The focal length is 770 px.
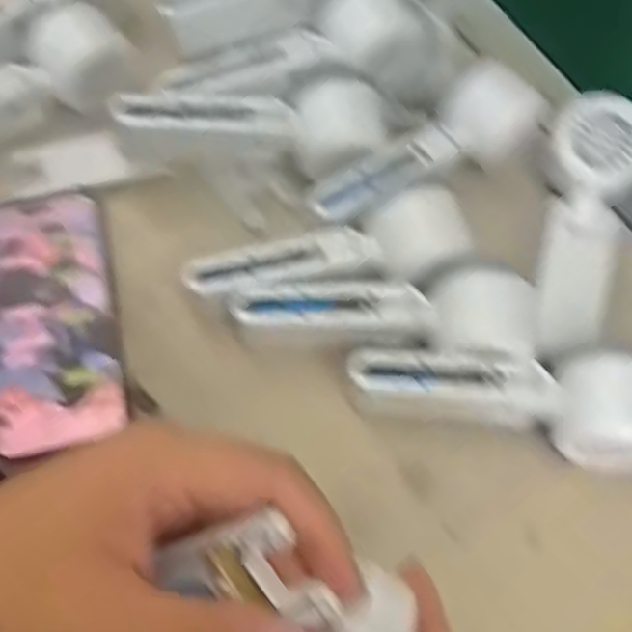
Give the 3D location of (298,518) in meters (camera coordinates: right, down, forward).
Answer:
(-0.006, 0.065, 0.252)

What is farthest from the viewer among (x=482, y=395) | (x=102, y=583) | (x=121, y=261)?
(x=121, y=261)

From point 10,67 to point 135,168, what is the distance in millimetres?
103

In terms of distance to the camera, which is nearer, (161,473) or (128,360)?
(161,473)

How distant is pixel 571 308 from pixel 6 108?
369 millimetres

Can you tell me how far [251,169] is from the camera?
0.49m

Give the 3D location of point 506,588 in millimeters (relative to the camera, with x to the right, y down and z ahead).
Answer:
(100, 143, 417)

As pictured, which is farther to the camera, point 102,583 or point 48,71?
point 48,71

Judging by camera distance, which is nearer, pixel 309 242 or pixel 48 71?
pixel 309 242

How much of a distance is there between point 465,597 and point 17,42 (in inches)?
16.83

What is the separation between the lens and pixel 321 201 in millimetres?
461

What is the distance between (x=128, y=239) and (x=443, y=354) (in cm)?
20.6

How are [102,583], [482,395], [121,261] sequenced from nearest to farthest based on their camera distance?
[102,583] → [482,395] → [121,261]

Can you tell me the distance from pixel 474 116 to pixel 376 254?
119mm

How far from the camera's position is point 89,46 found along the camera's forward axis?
1.557 feet

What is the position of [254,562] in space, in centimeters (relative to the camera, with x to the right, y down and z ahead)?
(-2.0, 8.0, 25.4)

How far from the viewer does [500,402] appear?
1.362ft

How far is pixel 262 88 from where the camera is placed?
0.47m

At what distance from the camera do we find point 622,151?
467mm

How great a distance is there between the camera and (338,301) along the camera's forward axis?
43.0 centimetres

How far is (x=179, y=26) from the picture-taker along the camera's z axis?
0.52 metres

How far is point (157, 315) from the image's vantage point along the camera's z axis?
45.6cm
